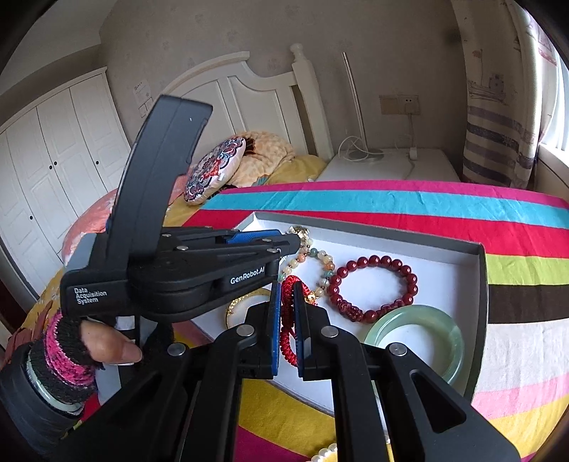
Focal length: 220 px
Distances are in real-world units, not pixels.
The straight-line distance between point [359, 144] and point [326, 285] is 841 mm.
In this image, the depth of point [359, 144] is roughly 860 mm.
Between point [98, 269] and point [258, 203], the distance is 351 mm.
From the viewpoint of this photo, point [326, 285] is 202 mm away.
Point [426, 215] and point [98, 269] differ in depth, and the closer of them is point [98, 269].
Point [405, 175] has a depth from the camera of 625 mm.
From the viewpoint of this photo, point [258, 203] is 407 mm away.
